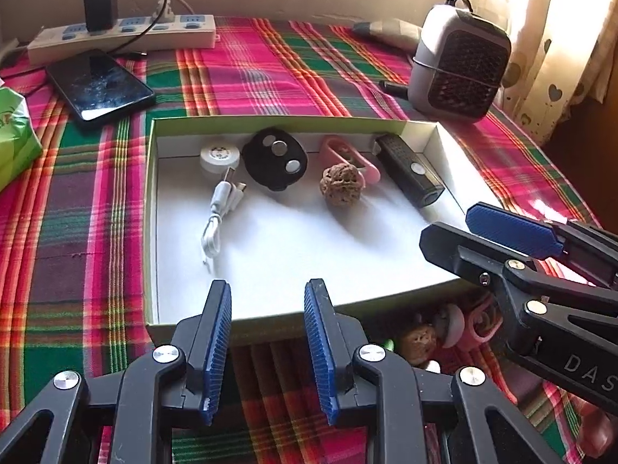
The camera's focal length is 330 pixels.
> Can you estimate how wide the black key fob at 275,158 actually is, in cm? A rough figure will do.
5 cm
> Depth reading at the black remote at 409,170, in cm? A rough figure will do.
24 cm
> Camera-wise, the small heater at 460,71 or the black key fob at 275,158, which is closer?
The black key fob
